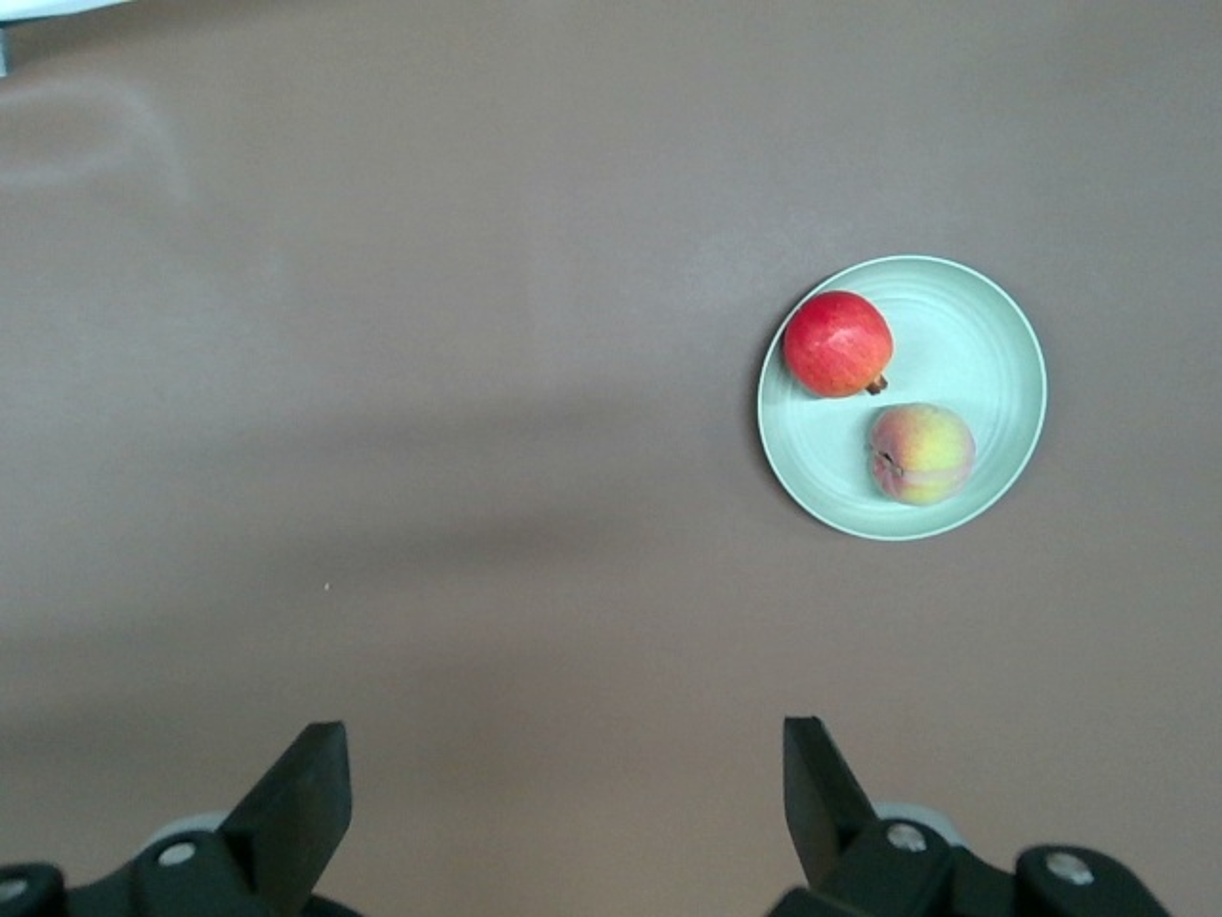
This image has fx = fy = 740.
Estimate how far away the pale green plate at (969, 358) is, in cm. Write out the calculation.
Real size ≈ 22.2 cm
Edge pixels: (758, 398), (1045, 398)
Size in the image = 1045 - 758 = 287 px
Distance = focal length · real size / size in the image = 740 · 22.2 / 287 = 57.2 cm
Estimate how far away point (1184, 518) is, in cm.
60.0
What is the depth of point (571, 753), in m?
0.666
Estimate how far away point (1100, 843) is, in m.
0.649
